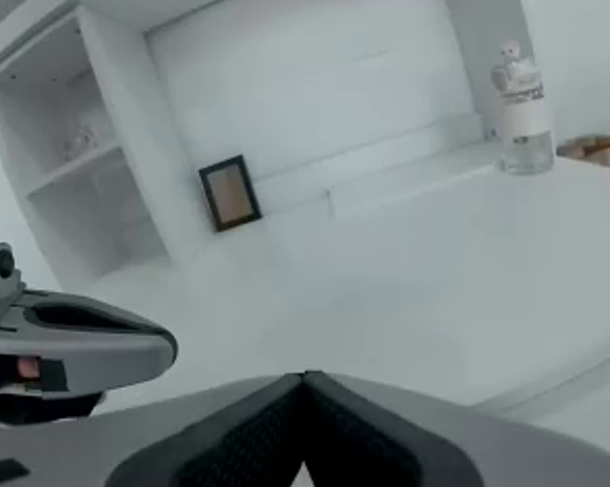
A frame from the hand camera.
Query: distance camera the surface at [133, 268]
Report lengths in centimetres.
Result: Estimated at 64.8 centimetres.
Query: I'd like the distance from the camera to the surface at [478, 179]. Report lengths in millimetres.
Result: Maybe 486 millimetres.
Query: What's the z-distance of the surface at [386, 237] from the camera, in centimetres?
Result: The camera is 40.9 centimetres from the surface at [386, 237].
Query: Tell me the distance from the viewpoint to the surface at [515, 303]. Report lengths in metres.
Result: The surface at [515, 303] sits about 0.222 metres away.
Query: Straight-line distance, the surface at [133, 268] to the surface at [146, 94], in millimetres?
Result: 375 millimetres or so.
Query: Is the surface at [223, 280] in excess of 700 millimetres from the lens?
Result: No
